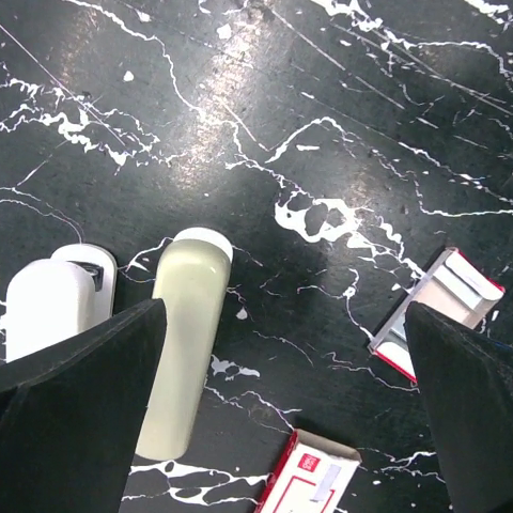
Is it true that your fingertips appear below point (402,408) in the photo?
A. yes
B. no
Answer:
B
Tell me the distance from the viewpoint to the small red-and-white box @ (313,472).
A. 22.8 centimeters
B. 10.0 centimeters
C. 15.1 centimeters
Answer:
A
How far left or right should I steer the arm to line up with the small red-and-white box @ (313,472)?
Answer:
1.5 centimeters to the right.
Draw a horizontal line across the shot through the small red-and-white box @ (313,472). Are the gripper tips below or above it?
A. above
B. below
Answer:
A
